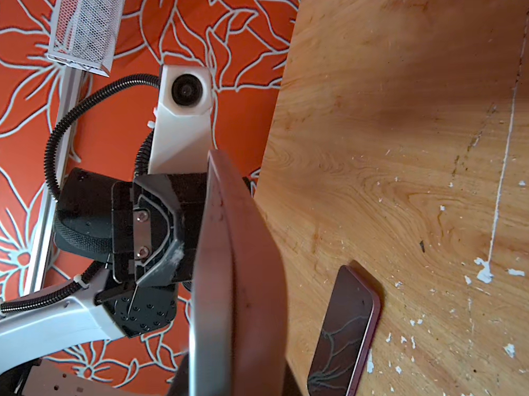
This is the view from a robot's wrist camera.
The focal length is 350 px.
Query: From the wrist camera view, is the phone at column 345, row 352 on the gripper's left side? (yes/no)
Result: No.
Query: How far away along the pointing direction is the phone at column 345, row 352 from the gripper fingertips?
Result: 7 inches.
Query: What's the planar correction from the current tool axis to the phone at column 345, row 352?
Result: Right: 4 inches, down: 9 inches.
